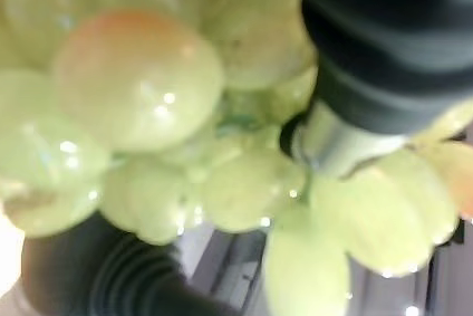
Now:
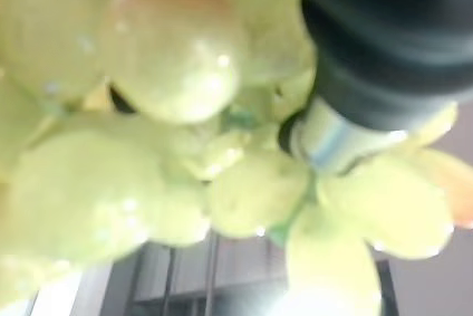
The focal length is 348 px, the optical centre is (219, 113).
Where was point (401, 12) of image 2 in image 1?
on the gripper
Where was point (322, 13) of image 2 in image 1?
on the gripper
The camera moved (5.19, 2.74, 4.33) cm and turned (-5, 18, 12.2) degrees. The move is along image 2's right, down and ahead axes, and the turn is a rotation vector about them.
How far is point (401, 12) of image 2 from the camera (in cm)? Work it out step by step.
Same point in image 1: it moves with the camera, so can't triangulate
Depth ~ 4.7 cm
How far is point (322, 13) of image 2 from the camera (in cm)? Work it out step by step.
Same point in image 1: it moves with the camera, so can't triangulate
Depth ~ 5.7 cm
